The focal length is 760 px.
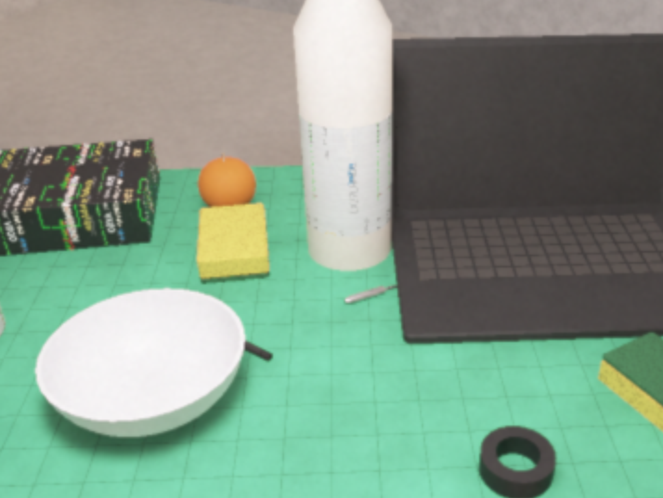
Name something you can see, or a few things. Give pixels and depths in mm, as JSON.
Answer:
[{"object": "sponge", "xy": [233, 244], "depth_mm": 773}]

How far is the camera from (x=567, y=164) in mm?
819

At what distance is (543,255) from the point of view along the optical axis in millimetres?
764

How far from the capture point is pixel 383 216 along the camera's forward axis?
2.500 ft

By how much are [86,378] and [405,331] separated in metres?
0.27

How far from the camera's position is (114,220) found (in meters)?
0.82

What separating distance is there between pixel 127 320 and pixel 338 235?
216 mm

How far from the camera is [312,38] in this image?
0.66 meters

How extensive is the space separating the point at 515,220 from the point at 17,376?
0.51 meters

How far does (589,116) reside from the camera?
0.81m

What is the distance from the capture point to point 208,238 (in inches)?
30.87

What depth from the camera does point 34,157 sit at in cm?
90.1

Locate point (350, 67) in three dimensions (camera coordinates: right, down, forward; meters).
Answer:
(0.016, -0.156, 0.664)

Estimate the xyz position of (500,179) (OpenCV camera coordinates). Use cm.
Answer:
(18.4, -7.6, 82.4)
